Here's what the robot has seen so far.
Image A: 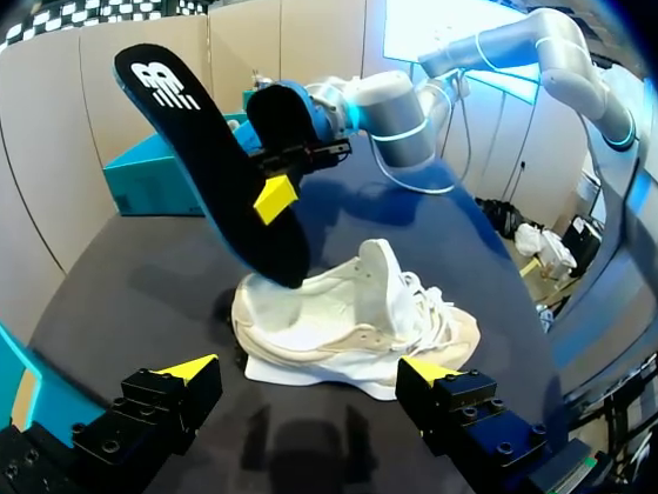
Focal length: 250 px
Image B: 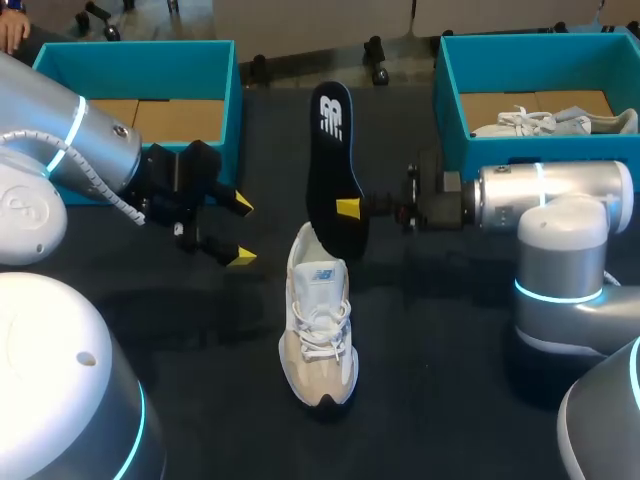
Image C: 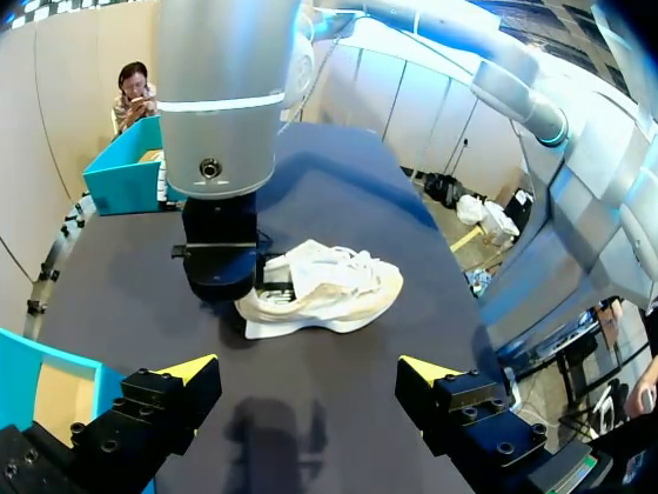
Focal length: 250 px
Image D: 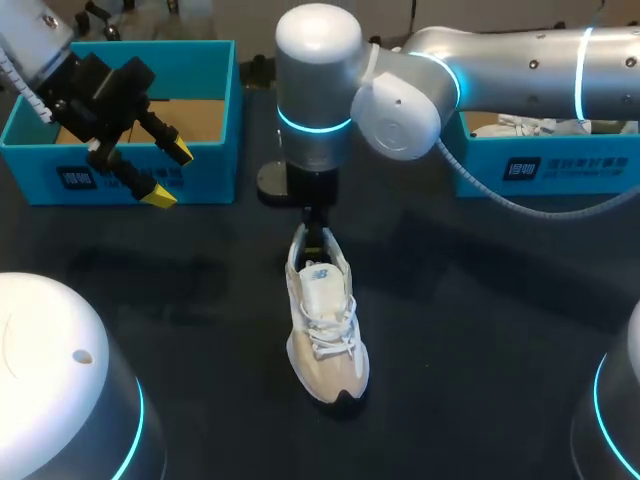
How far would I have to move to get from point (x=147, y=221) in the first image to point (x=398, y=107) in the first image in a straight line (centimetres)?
54.4 centimeters
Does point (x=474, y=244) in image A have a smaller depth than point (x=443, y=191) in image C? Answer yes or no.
yes
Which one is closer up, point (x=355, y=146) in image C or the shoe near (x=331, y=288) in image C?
the shoe near (x=331, y=288) in image C
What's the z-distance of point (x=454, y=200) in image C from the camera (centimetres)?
228.3 centimeters
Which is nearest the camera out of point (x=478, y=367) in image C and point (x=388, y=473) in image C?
point (x=388, y=473) in image C
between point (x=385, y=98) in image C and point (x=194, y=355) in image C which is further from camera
point (x=385, y=98) in image C
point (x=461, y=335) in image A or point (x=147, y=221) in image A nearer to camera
point (x=461, y=335) in image A
